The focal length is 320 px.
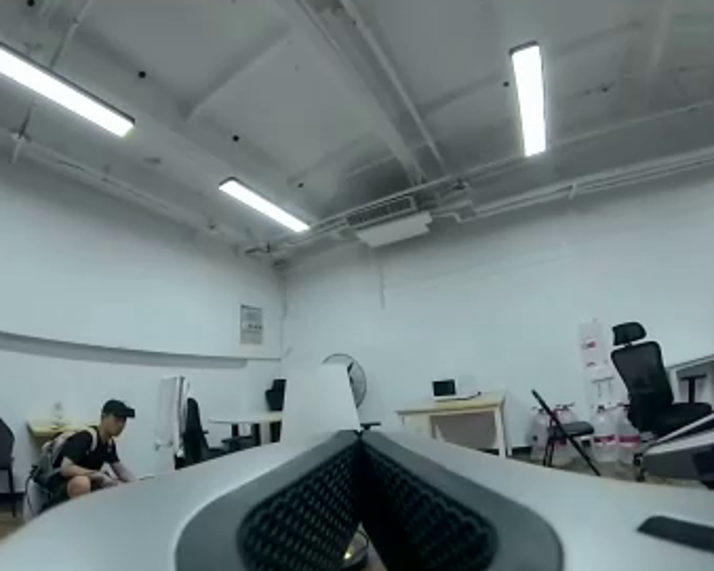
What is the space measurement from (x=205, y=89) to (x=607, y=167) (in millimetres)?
5004

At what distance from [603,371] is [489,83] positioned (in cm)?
339.1

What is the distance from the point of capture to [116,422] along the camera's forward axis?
6.446ft

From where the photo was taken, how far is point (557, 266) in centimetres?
364.5

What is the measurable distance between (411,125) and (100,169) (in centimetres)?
349.6

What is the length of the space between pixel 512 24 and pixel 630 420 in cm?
370.2

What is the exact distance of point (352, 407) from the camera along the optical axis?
23.41 inches

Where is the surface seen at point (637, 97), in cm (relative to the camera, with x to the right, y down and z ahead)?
(370.1, -247.4, 294.1)

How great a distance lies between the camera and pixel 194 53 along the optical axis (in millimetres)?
2167

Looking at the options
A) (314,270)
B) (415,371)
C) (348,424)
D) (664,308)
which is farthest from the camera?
(314,270)

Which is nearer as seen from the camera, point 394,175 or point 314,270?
point 394,175

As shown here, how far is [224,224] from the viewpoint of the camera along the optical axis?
13.907 ft

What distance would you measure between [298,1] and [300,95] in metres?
1.093

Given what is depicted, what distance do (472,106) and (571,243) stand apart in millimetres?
2140

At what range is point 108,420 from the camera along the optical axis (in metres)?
1.936

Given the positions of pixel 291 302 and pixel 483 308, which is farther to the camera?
pixel 291 302

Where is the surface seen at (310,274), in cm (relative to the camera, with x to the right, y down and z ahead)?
(-84.7, -19.0, 574.5)

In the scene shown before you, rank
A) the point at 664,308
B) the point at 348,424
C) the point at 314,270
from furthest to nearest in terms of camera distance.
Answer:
the point at 314,270 → the point at 664,308 → the point at 348,424

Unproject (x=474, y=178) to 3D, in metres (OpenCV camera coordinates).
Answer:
(1.564, -1.430, 3.918)

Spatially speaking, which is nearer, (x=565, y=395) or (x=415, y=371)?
(x=565, y=395)

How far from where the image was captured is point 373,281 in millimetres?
5072

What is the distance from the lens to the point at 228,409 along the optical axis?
14.566 feet

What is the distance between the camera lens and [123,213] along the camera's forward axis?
3395 millimetres
